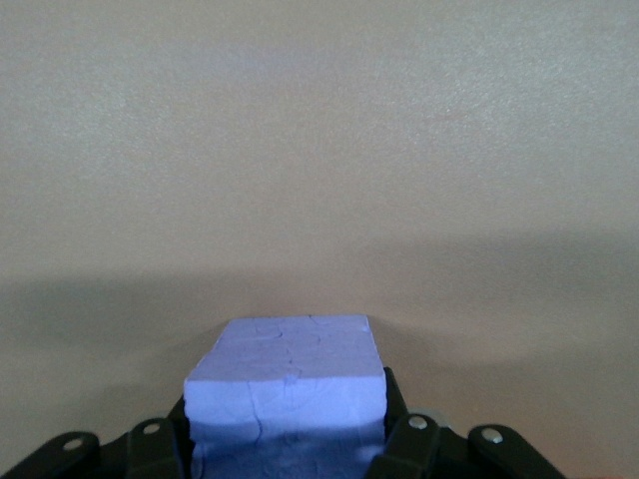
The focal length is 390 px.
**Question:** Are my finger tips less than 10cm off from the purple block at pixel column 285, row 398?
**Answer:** yes

